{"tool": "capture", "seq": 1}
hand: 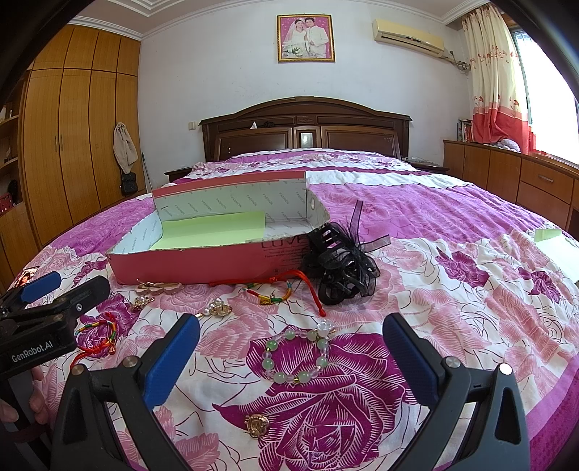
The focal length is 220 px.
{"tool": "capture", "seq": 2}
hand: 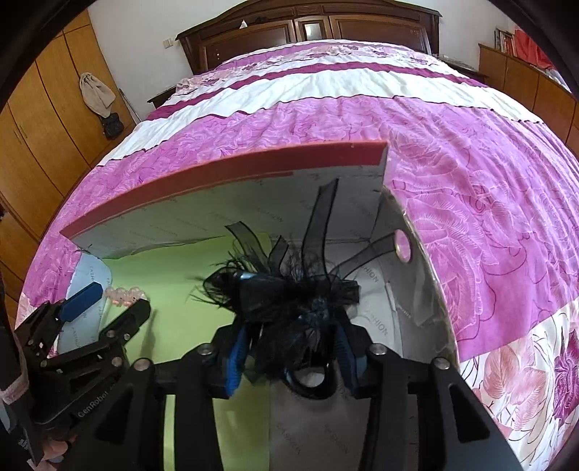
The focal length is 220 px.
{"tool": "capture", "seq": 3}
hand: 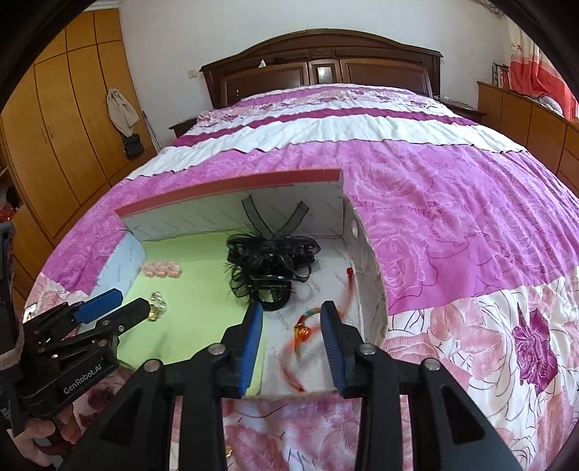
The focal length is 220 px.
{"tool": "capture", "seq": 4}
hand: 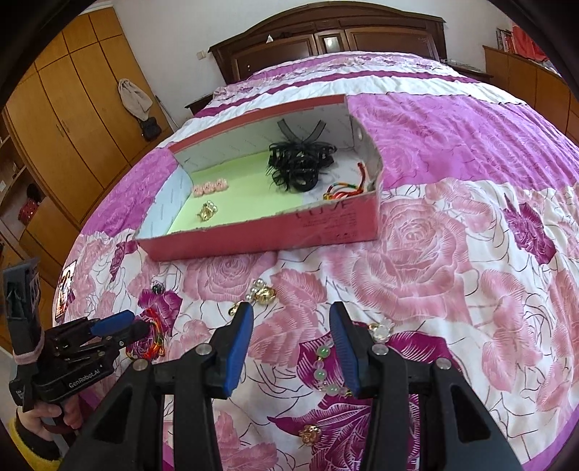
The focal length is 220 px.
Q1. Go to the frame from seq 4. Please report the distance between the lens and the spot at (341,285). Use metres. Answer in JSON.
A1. {"value_m": 0.16}

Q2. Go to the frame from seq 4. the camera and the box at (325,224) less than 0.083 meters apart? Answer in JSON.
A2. {"value": false}

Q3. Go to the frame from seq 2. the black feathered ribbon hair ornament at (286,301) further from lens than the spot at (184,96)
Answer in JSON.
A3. {"value": false}

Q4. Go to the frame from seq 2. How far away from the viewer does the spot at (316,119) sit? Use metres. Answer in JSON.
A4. {"value_m": 0.27}

